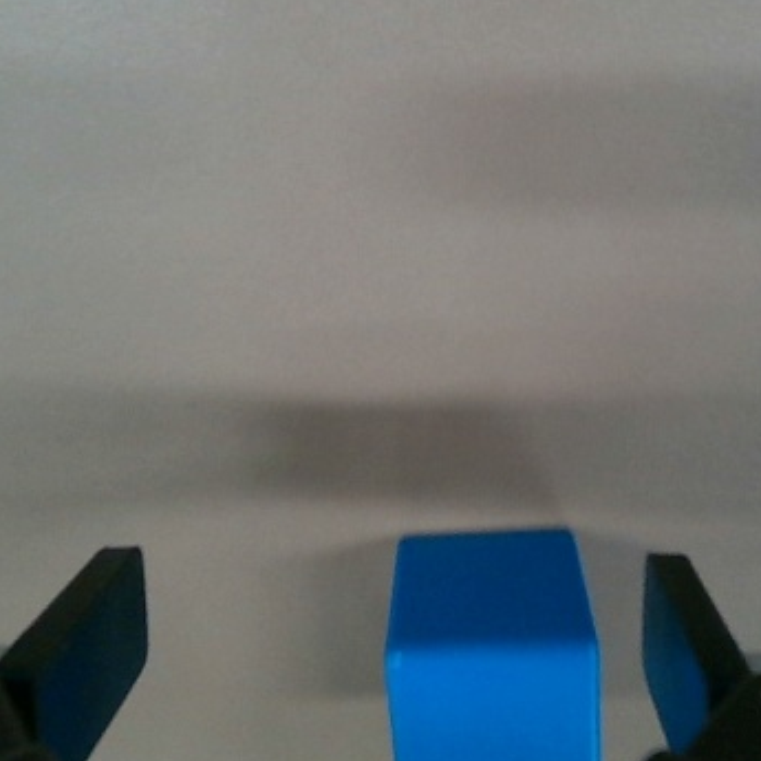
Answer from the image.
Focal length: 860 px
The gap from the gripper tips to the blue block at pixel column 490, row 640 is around 4.7 centimeters.
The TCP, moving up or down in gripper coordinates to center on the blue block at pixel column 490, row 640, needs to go 3.2 centimeters down.
